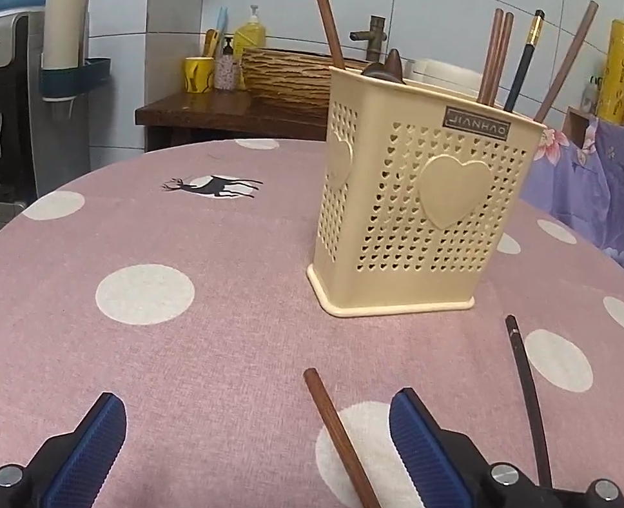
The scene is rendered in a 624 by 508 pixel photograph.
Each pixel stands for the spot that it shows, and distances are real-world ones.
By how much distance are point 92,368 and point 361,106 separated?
20.5 cm

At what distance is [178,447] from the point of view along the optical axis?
0.527ft

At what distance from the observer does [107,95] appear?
32.69 inches

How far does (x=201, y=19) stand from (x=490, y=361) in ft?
4.112

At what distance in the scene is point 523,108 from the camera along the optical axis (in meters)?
1.168

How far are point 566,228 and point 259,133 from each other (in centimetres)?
62.2

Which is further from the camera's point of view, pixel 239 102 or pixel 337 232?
pixel 239 102

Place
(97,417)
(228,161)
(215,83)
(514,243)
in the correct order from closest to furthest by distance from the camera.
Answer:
(97,417), (514,243), (228,161), (215,83)

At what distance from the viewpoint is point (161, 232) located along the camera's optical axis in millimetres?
329

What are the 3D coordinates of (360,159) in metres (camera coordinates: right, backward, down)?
(0.027, -0.212, -0.052)

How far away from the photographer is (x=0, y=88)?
0.545 metres

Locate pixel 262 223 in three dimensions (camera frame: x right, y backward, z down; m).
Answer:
(-0.046, -0.367, -0.028)

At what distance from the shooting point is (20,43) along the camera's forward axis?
1.705 feet

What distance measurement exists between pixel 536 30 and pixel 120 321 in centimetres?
37.5

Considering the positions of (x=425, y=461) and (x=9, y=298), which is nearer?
(x=425, y=461)

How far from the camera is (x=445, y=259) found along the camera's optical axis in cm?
26.9

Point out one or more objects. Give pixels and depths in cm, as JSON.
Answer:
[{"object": "cream perforated utensil holder", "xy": [418, 208], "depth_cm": 23.5}, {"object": "round table", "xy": [193, 372], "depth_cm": 20.2}, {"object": "brown wooden chopstick", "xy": [367, 501], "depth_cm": 15.0}]

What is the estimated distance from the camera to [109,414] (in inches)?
3.54
